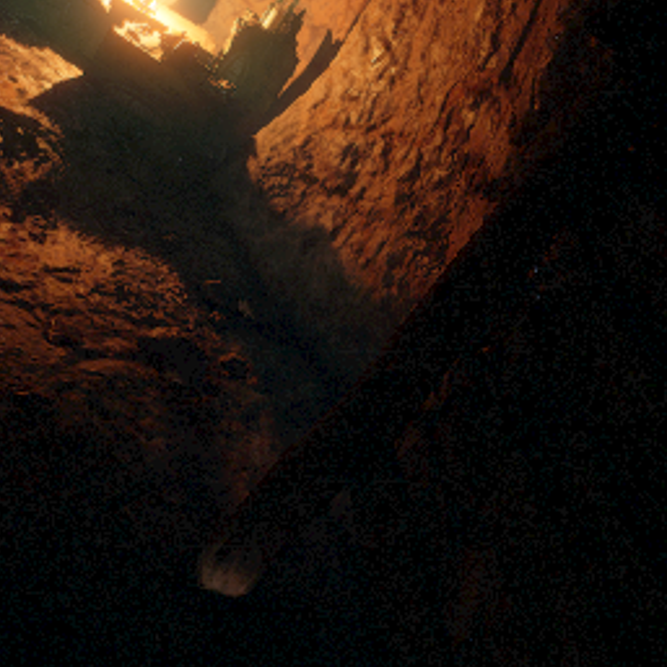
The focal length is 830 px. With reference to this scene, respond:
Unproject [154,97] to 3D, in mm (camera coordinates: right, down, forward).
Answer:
(-1464, -1978, 6600)

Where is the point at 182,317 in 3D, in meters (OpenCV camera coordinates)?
(-0.92, -0.14, 5.13)

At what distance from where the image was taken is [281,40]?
23.6 ft

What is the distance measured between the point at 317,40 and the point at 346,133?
2931mm

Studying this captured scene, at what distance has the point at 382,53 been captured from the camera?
18.8 ft

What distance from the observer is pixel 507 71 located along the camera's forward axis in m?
4.39

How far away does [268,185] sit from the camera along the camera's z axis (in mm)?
6125

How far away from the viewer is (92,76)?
258 inches

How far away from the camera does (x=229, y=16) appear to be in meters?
8.56

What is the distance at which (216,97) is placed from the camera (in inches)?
264

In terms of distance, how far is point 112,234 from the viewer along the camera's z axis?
536cm

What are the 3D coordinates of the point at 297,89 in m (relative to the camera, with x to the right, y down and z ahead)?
(-0.37, -2.55, 8.21)

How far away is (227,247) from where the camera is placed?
6.05 metres

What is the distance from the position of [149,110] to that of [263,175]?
50.0 inches

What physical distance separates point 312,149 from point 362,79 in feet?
2.06
